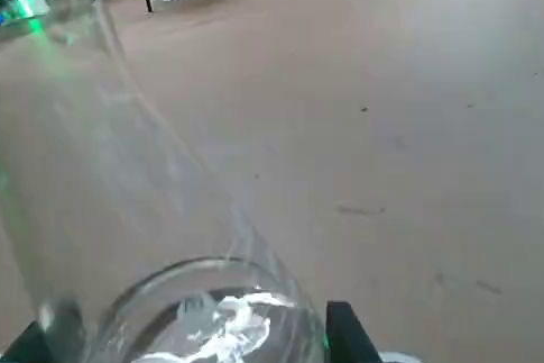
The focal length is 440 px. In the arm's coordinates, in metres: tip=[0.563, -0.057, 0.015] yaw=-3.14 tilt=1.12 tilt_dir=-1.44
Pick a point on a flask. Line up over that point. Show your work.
Flask: pixel (148, 223)
Going straight down, the gripper lands at: (204, 310)
Error right in the picture ≈ -0.038 m
Error up in the picture ≈ 0.074 m
Picture right, in the arm's axes = (cos(yaw), sin(yaw)) = (cos(-3.14), sin(-3.14)) = (-1.000, -0.002)
Picture up, in the arm's axes = (-sin(yaw), cos(yaw)) = (0.002, -1.000)
Move = error right * picture right + error up * picture up = -0.038 * (-1.000, -0.002) + 0.074 * (0.002, -1.000) = (0.038, -0.074) m
New position = tip + move = (0.563, -0.057) + (0.038, -0.074) = (0.601, -0.131) m
Distance to move = sqrt(0.038^2 + (-0.074)^2) = 0.083 m
Lined up to begin with (within 0.02 m)? 0.083 >= 0.02, so no
